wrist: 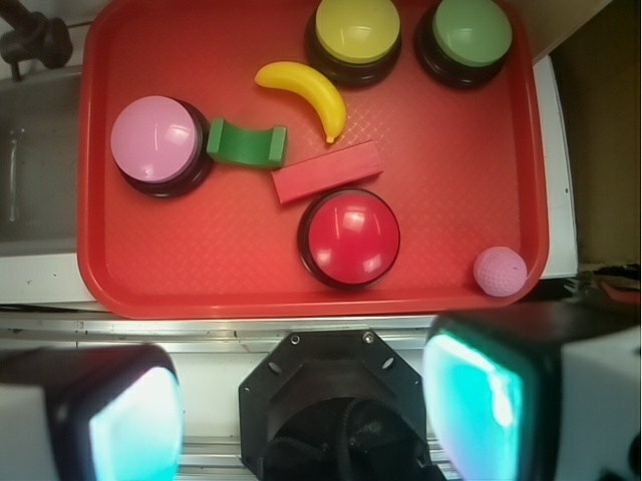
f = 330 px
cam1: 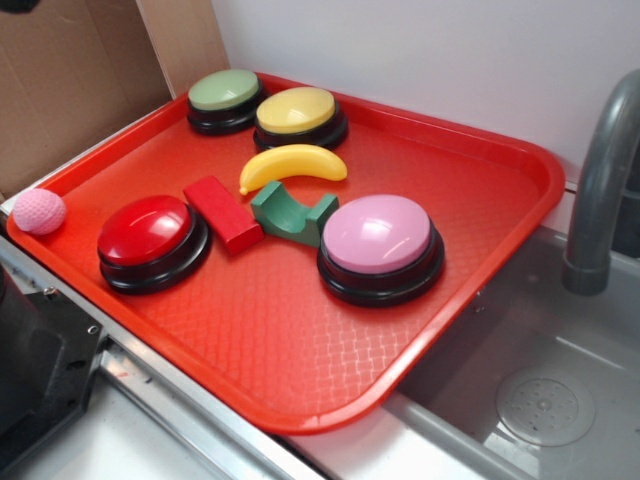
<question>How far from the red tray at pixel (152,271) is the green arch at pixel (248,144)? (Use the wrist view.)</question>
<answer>0.138 meters</answer>
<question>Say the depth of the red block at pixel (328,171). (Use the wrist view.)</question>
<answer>0.273 meters</answer>
